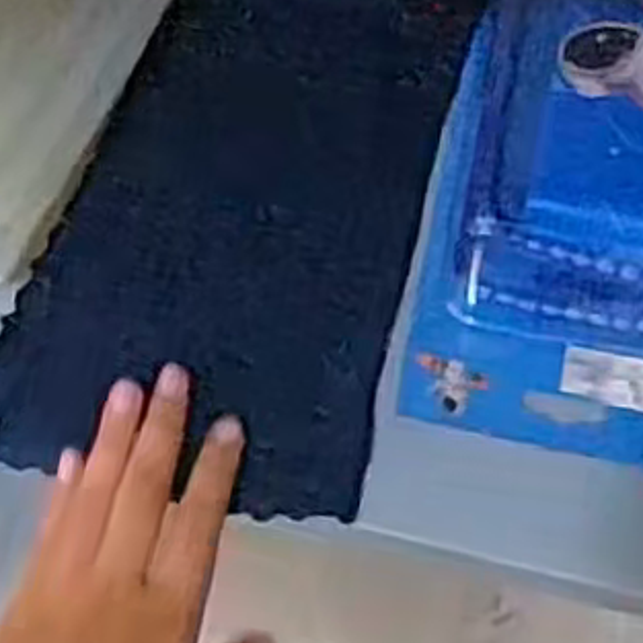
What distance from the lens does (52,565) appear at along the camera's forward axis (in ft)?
1.44

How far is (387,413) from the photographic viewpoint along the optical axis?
0.48 metres

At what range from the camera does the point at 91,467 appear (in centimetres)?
45.8

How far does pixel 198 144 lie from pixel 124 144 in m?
0.03

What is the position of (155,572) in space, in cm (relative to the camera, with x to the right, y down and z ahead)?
(-5.5, 8.2, 43.7)

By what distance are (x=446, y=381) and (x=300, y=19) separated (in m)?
0.19

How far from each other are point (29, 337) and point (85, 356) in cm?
2.2

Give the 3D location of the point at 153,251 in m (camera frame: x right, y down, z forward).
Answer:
(-0.068, -0.028, 0.524)

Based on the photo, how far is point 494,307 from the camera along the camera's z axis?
49.1cm

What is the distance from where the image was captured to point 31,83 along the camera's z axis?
51.4 centimetres

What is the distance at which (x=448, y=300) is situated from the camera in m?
0.50

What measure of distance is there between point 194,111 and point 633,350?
209mm

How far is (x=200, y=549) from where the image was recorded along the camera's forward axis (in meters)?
0.44

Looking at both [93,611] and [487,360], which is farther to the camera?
[487,360]

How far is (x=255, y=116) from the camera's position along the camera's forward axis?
0.56 m

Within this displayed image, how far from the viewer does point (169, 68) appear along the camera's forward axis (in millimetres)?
558

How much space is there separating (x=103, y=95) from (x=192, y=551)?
0.652 feet

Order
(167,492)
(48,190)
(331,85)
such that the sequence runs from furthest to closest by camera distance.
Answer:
1. (331,85)
2. (48,190)
3. (167,492)

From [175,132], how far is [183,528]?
7.18 inches

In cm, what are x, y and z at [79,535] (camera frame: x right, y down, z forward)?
(-8.1, 7.1, 44.3)

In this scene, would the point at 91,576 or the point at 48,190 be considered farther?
the point at 48,190

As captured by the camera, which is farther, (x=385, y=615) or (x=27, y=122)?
(x=385, y=615)

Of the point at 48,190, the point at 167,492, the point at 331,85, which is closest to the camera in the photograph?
the point at 167,492
